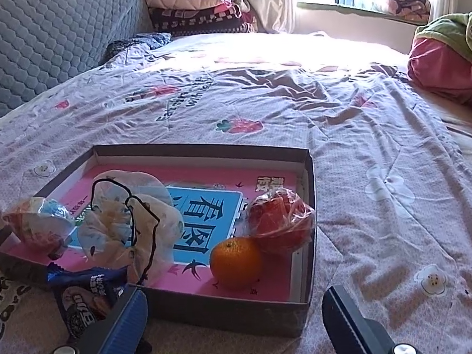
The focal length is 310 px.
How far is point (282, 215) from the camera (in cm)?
21.0
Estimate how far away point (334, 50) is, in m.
1.017
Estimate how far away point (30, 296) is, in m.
0.222
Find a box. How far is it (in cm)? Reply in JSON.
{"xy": [185, 295], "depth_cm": 18.7}
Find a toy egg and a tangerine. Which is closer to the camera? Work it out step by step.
Toy egg: at (42, 223), depth: about 24.3 cm
Tangerine: at (235, 259), depth: about 21.2 cm
Compare the depths: 21.2 < 24.3
Answer: tangerine
